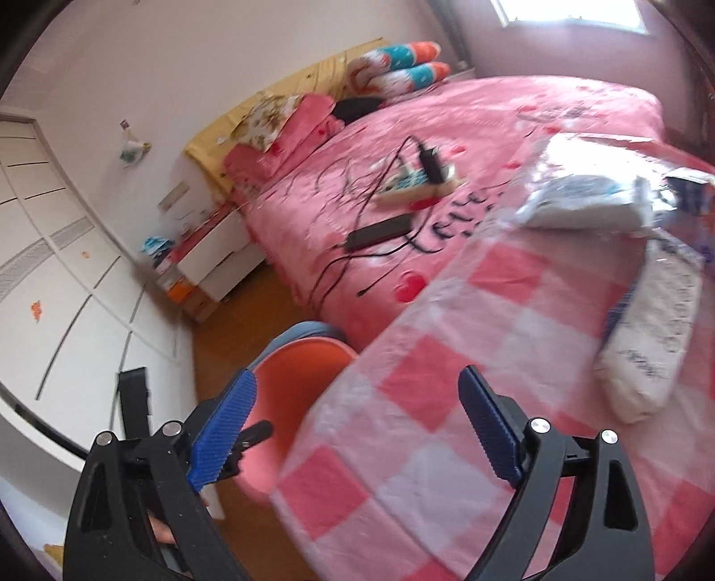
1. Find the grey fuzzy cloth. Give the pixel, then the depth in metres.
Grey fuzzy cloth not found.
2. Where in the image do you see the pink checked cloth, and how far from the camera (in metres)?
447,402, 0.16 m
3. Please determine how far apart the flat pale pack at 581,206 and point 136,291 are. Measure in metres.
Approx. 2.06 m.
